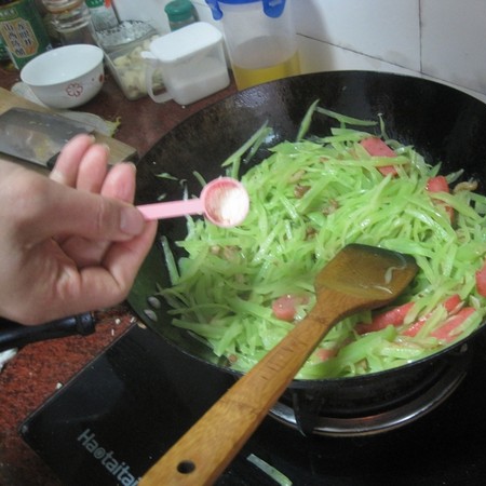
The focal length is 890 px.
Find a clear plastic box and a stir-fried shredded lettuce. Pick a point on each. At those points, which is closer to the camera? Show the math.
Clear plastic box: pixel (129, 56), depth ≈ 102.7 cm
Stir-fried shredded lettuce: pixel (313, 233), depth ≈ 78.9 cm
Comparison: 78.9 < 102.7
Closer to the camera: stir-fried shredded lettuce
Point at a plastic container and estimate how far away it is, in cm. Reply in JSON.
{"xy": [187, 64], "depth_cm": 95.9}
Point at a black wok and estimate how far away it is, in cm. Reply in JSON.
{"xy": [407, 123], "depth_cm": 81.7}
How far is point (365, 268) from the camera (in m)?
0.704
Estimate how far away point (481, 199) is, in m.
0.766
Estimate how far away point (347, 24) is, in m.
0.853
